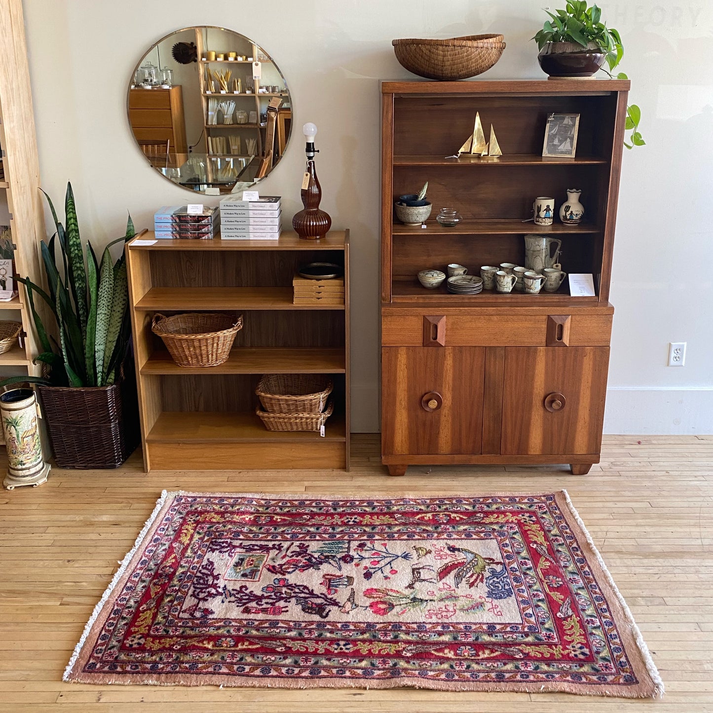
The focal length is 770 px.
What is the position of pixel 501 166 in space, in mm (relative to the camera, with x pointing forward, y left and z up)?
(3246, -608, 801)

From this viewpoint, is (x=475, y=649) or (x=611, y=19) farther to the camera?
(x=611, y=19)

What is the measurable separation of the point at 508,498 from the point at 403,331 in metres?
0.78

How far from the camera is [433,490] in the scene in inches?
123

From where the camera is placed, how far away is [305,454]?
130 inches

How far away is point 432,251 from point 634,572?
60.3 inches

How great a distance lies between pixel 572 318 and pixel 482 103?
95 cm

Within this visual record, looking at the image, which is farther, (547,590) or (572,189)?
(572,189)

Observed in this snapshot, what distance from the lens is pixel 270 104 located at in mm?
3211

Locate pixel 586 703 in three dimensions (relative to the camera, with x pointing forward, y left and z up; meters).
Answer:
(2.04, -0.61, -0.92)

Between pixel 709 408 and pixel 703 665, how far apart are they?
1.73m

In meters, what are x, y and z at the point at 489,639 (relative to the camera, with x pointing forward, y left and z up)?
(2.25, -0.39, -0.82)

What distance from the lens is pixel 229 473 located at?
3287 millimetres

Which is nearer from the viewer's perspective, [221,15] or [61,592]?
[61,592]

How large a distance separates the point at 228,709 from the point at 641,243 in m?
2.56

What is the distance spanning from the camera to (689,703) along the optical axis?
2.03 m

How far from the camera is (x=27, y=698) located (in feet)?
6.76

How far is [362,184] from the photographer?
3332mm

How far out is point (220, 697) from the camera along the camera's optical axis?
2074 mm

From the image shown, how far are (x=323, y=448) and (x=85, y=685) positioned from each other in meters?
1.42

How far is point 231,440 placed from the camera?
3.27 meters
